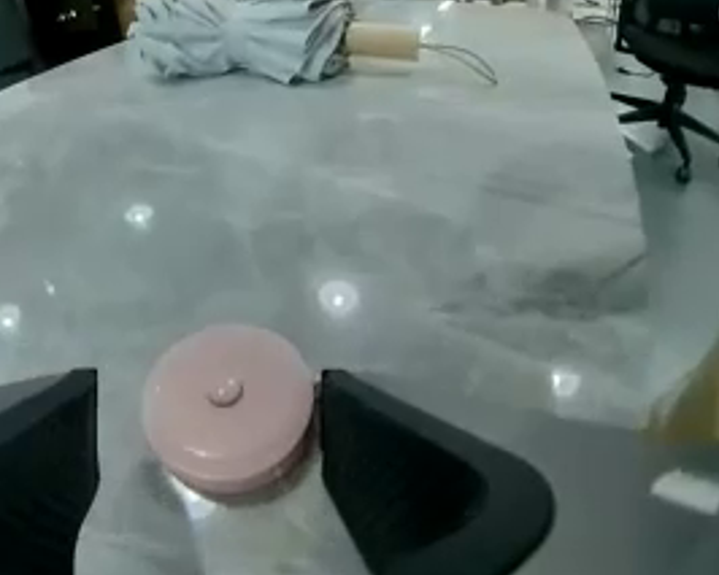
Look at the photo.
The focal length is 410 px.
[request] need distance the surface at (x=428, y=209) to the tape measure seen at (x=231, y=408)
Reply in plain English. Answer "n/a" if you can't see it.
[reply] ~13.6 cm
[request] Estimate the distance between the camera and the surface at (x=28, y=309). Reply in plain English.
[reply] It's 14.0 cm away.
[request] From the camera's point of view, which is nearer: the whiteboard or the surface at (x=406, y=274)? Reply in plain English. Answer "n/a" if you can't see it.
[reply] n/a
